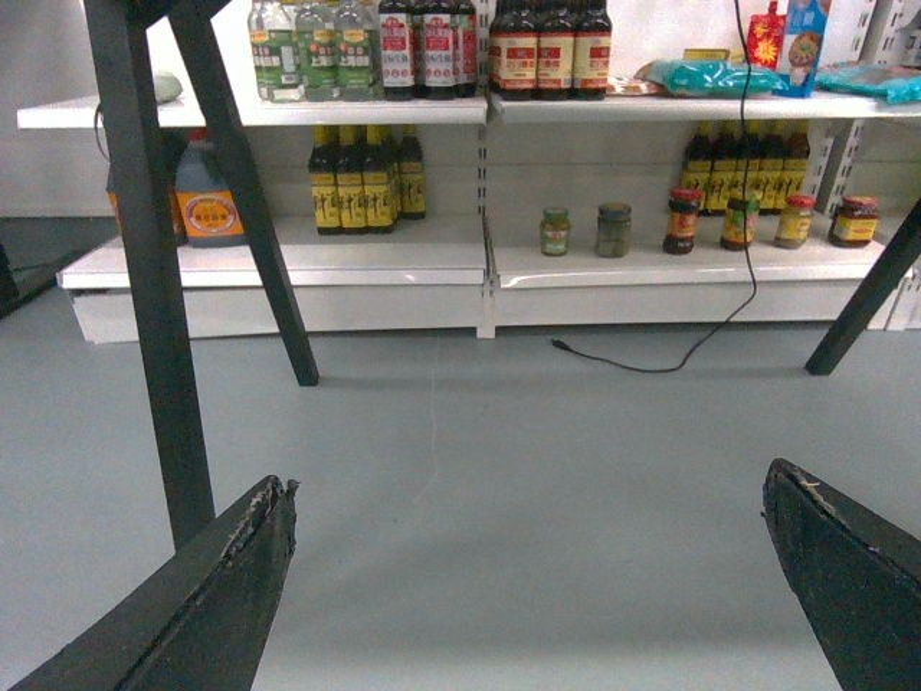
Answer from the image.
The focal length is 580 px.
The true width of the red-lidded jar near x=855, y=223 is 0.3 ft.
